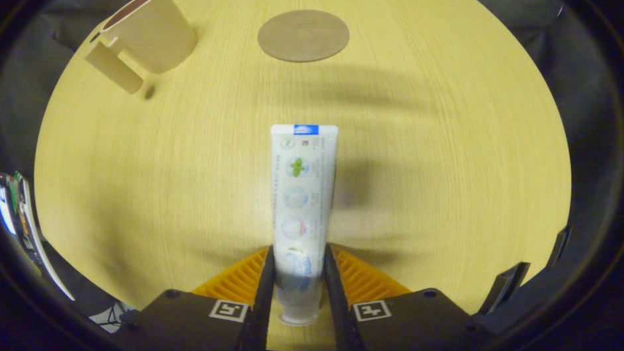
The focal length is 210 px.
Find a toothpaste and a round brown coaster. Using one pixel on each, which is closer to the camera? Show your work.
Toothpaste: pixel (300, 203), depth ≈ 10.8 cm
Round brown coaster: pixel (303, 36), depth ≈ 18.1 cm
Compare the depths: 10.8 < 18.1
Closer: toothpaste
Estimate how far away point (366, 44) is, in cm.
17.8
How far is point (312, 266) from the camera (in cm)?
11.2
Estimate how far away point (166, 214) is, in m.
0.148
